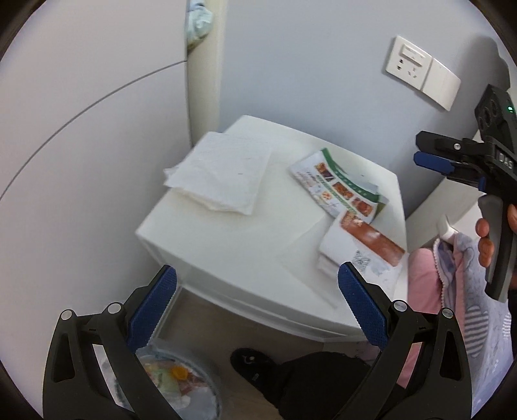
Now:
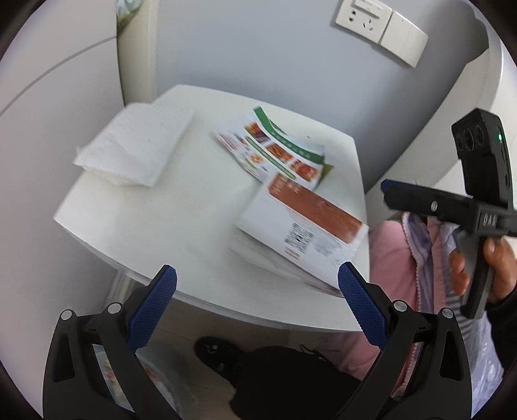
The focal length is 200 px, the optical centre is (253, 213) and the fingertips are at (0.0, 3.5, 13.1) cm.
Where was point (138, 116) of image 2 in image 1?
[223, 147]
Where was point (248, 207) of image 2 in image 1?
[325, 236]
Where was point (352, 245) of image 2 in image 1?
[396, 268]
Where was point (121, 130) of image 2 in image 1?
[209, 158]
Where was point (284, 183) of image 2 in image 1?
[351, 219]
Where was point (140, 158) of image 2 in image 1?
[234, 188]
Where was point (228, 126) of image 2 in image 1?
[303, 165]
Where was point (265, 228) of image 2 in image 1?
[339, 254]
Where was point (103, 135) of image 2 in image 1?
[190, 160]
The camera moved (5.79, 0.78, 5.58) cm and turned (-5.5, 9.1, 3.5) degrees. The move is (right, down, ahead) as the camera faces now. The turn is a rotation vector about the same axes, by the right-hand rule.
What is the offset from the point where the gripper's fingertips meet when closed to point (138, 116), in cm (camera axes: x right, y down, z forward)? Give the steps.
In image 1: (223, 147)
Lens distortion: too large to triangulate
Estimated depth: about 22.4 cm
Right of the camera: about -16.2 cm
Down from the camera: about -13.6 cm
Offset = (right, down, depth) - fingertips = (-16.2, -13.6, 22.4) - (0.0, 3.5, 13.1) = (-16.2, -17.1, 9.3) cm
Between the fingers? no
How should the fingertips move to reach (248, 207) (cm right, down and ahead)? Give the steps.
In image 1: (325, 236)
Lens distortion: too large to triangulate
Estimated depth: about 20.0 cm
Right of the camera = (x - centre x) * depth / focal length = (248 - 253) * 20.0 / 200 = -0.5 cm
Down from the camera = (y - centre y) * depth / focal length = (207 - 213) * 20.0 / 200 = -0.6 cm
Offset = (right, down, depth) - fingertips = (-0.5, -0.6, 20.0) - (0.0, 3.5, 13.1) = (-0.5, -4.1, 6.9) cm
Between the fingers? no
